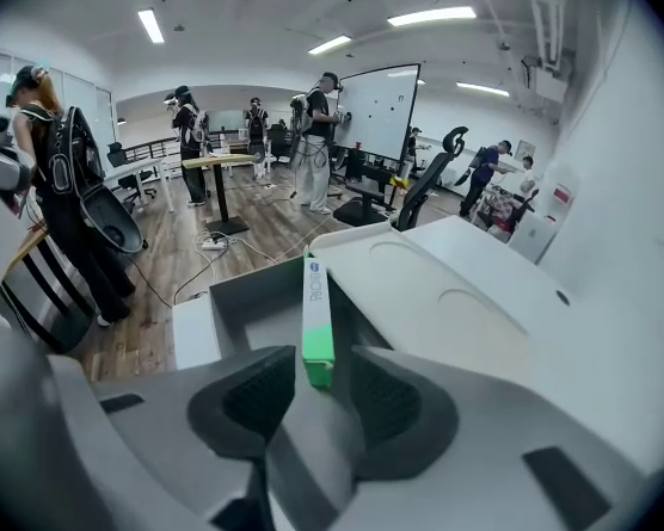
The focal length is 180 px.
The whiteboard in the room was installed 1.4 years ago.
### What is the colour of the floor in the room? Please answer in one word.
Brown

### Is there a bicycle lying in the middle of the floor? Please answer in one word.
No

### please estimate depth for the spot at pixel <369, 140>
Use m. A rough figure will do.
1.6

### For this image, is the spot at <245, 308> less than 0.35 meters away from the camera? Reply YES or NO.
YES

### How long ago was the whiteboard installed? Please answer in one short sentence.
The whiteboard was installed 1.4 years ago.

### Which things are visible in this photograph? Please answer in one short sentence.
The photograph shows a gripper, a green and white box, an open drawer, desks, chairs, a whiteboard, cables and several people.

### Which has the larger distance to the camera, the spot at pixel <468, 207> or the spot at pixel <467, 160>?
spot at pixel <467, 160>

